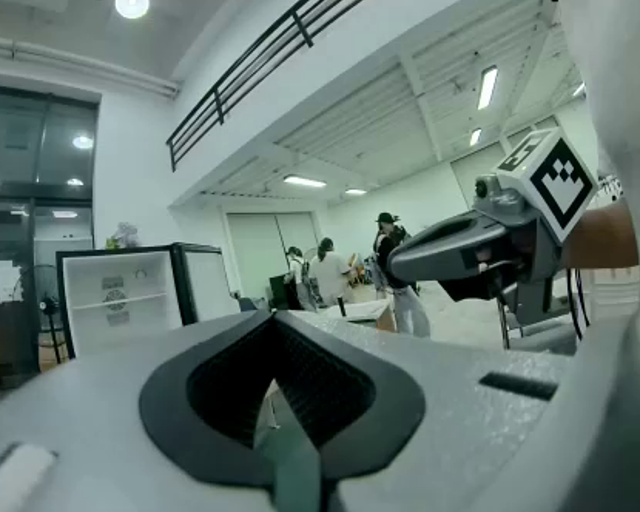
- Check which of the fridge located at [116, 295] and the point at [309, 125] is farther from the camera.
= point at [309, 125]
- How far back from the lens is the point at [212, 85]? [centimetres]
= 264
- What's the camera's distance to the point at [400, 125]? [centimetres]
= 332
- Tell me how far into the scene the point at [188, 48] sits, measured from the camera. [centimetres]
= 267
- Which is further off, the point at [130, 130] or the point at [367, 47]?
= point at [130, 130]
